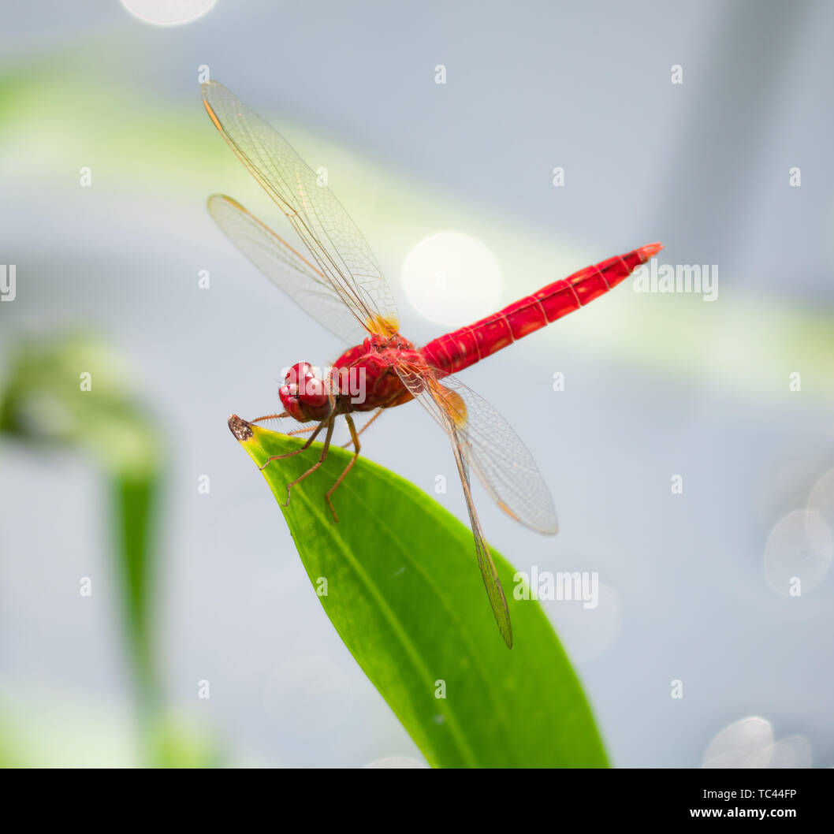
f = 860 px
The estimated width of the red dragonfly is 40 millimeters.
